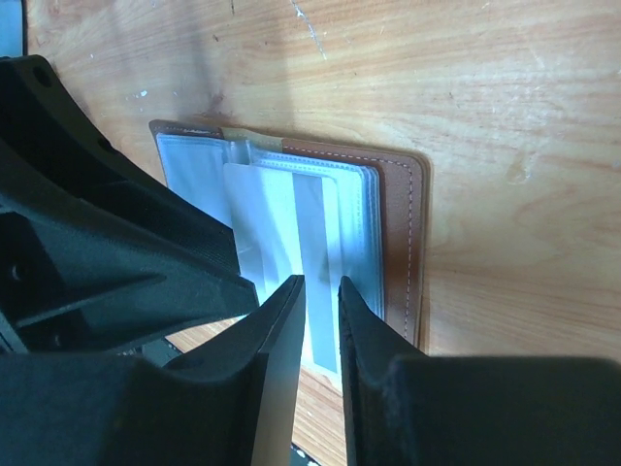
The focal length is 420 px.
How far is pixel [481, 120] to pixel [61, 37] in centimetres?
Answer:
Somewhere around 32.3 centimeters.
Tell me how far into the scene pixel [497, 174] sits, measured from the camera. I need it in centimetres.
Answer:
It's roughly 10.5 centimeters from the lens.
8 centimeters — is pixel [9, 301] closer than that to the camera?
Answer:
no
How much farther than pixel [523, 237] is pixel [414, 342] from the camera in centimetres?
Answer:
By about 4.0 centimeters.
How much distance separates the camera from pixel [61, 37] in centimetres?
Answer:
Close to 30.8 centimeters.
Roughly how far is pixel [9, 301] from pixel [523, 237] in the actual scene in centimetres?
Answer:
The distance is about 15.6 centimeters.
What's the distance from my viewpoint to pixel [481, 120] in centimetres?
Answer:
Estimated at 10.3 centimeters.
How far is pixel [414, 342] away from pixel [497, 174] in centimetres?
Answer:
It comes to 6.8 centimeters.
